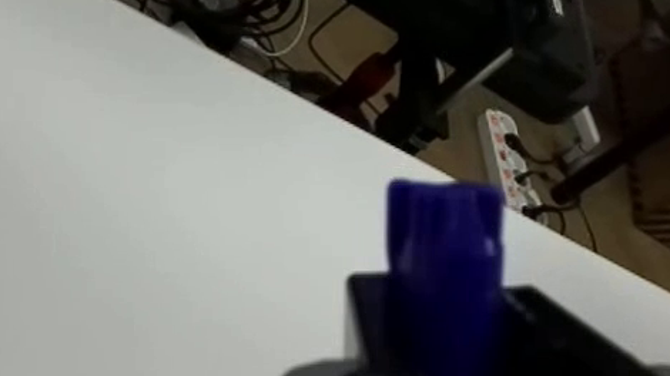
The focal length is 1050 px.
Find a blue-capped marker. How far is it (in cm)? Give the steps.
Pixel: (444, 212)
Edges: (392, 332), (496, 336)
Size in pixels = √((496 − 392)² + (336 − 332)²) = 104 px
Physical size ≈ 1.7 cm
Depth = focal length × physical size / size in pixels = 1050 × 1.7 / 104 = 17.2 cm
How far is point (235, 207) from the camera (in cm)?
46.0
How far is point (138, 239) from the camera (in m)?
0.418
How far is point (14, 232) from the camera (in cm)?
38.5
